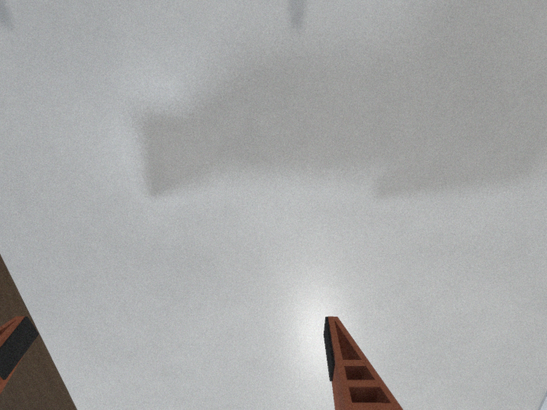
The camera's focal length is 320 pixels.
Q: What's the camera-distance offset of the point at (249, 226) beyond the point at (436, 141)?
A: roughly 24 millimetres
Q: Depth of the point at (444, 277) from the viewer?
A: roughly 169 millimetres
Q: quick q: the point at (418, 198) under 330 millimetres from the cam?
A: yes
